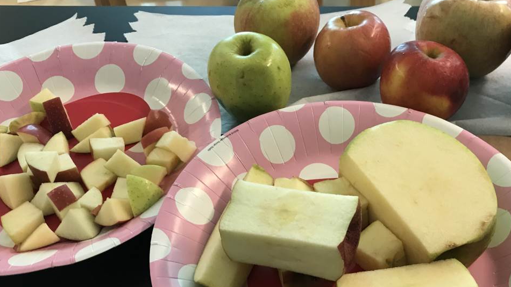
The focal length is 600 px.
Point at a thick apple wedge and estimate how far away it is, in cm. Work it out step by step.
Pixel: (423, 190)
Opposite edges: (357, 135), (487, 244)
Size in pixels = √((487 - 357)² + (244 - 135)²) = 170 px
Physical size ≈ 9.8 cm
Depth = focal length × physical size / size in pixels = 600 × 9.8 / 170 = 34.6 cm
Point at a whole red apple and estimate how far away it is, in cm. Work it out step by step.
Pixel: (425, 78)
Opposite edges: (383, 69), (469, 88)
Size in pixels = √((469 - 383)² + (88 - 69)²) = 88 px
Physical size ≈ 6.5 cm
Depth = focal length × physical size / size in pixels = 600 × 6.5 / 88 = 44.3 cm
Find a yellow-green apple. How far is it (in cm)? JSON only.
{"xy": [472, 20], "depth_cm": 45.7}
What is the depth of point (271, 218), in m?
0.323
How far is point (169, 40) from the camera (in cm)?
58.0
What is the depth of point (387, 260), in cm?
33.4
